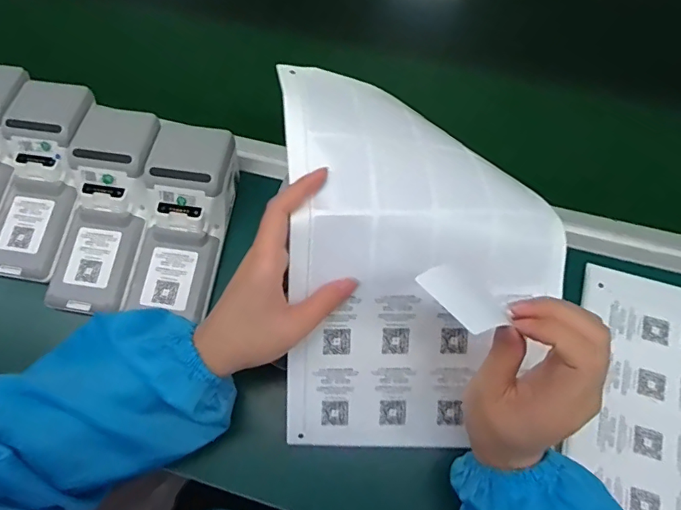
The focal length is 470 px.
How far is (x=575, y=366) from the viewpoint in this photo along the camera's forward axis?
28.2 cm

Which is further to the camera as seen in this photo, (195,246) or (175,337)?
(195,246)

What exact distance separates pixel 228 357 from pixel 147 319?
0.252 feet

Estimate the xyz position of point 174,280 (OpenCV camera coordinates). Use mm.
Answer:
(-160, 24, 443)

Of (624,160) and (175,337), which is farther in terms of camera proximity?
(624,160)

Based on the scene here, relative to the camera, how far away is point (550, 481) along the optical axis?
0.346 metres

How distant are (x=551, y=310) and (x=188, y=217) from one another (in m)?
0.315

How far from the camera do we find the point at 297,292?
1.217 feet

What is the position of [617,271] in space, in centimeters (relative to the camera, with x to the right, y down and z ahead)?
(26.2, 1.6, 47.8)

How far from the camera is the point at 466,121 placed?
3.139ft

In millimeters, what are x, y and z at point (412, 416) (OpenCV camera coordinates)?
(60, 138, 413)

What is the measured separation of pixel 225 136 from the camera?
0.452m

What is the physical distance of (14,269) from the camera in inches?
17.61

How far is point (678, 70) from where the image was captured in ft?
2.582

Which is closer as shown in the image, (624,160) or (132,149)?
(132,149)

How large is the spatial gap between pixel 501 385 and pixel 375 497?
0.542ft

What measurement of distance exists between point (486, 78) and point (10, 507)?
0.944m

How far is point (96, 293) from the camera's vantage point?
43.9 centimetres

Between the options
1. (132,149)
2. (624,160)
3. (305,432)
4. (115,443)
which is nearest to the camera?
(115,443)

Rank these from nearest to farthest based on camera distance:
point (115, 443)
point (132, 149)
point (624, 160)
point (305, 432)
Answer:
point (115, 443) → point (305, 432) → point (132, 149) → point (624, 160)

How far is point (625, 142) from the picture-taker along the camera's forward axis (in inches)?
32.88

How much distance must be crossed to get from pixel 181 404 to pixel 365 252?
0.589 ft

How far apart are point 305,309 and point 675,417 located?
1.116ft
